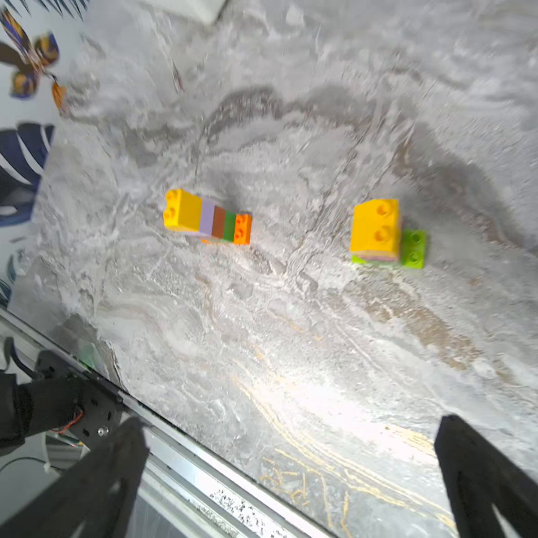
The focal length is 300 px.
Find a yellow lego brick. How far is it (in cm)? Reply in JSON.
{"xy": [181, 215], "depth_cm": 29.0}
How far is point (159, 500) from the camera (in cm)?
35.5
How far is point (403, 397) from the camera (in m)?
0.266
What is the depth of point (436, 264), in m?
0.267
